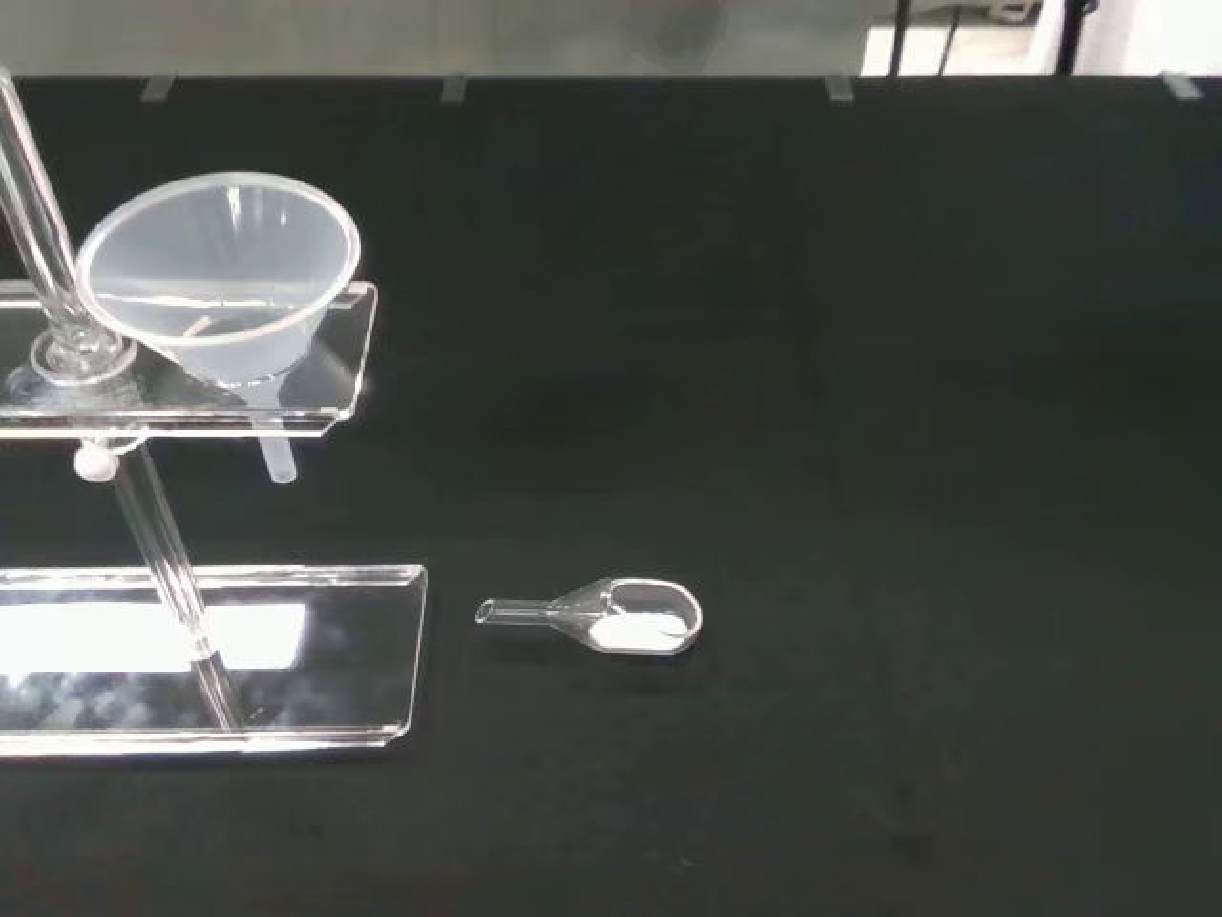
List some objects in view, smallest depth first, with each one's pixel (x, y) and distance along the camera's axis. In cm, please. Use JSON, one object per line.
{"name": "translucent plastic funnel", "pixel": [231, 277], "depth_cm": 42.7}
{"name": "clear acrylic stand", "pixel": [167, 654], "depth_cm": 53.8}
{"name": "clear plastic scoop", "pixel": [608, 616], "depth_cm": 55.0}

